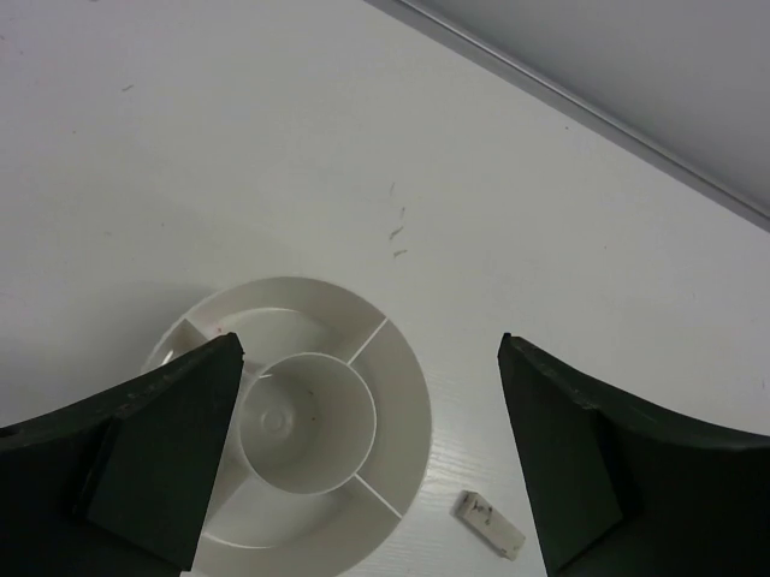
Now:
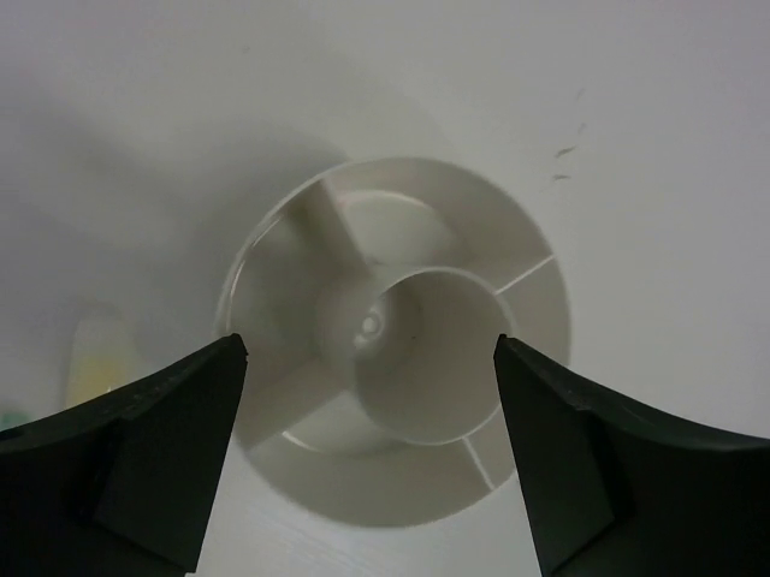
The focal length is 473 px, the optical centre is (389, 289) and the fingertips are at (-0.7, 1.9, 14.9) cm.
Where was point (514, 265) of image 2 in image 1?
[364, 335]
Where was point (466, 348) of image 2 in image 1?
[346, 411]
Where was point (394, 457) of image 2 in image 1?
[327, 527]
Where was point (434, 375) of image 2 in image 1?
[333, 442]
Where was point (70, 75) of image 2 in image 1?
out of view
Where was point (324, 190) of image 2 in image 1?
[191, 325]
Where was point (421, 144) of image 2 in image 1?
[276, 264]
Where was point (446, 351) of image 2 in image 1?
[337, 419]
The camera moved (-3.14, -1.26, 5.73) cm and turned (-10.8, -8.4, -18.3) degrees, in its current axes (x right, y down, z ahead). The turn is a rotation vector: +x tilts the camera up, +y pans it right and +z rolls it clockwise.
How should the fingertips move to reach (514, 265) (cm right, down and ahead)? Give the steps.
Same point in image 1: (364, 335)
Lens distortion: small
With the camera's turn undone = (364, 335) rotated by (10.8, 8.4, 18.3) degrees = (434, 248)
Parallax in x = 434 - 514 = -80 px
Pixels from centre = 434 - 389 = 45 px
Depth = (focal length * move right - pixels from centre * move ahead) / parallax = (473 * (-3.14) - 45 * 5.73) / (-80) = (-1485.22 - 257.85) / (-80) = -1743.07 / (-80) = 21.8 cm
Right of the camera = (x - centre x) * depth / focal length = (514 - 389) * 21.8 / 473 = 5.8 cm
Down from the camera = (y - centre y) * depth / focal length = (265 - 289) * 21.8 / 473 = -1.1 cm
From the fingertips = (right, down, depth) - fingertips = (5.8, -1.1, 21.8) - (-0.7, 1.9, 14.9) = (6.5, -3.0, 6.9) cm
Between the fingers? no
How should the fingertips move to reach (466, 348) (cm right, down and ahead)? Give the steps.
Same point in image 1: (346, 411)
Lens distortion: small
With the camera's turn undone = (346, 411) rotated by (10.8, 8.4, 18.3) degrees = (394, 312)
Parallax in x = 394 - 466 = -72 px
Pixels from centre = 394 - 389 = 5 px
Depth = (focal length * move right - pixels from centre * move ahead) / parallax = (473 * (-3.14) - 5 * 5.73) / (-72) = (-1485.22 - 28.65) / (-72) = -1513.87 / (-72) = 21.0 cm
Right of the camera = (x - centre x) * depth / focal length = (466 - 389) * 21.0 / 473 = 3.4 cm
Down from the camera = (y - centre y) * depth / focal length = (348 - 289) * 21.0 / 473 = 2.6 cm
From the fingertips = (right, down, depth) - fingertips = (3.4, 2.6, 21.0) - (-0.7, 1.9, 14.9) = (4.1, 0.7, 6.1) cm
Between the fingers? no
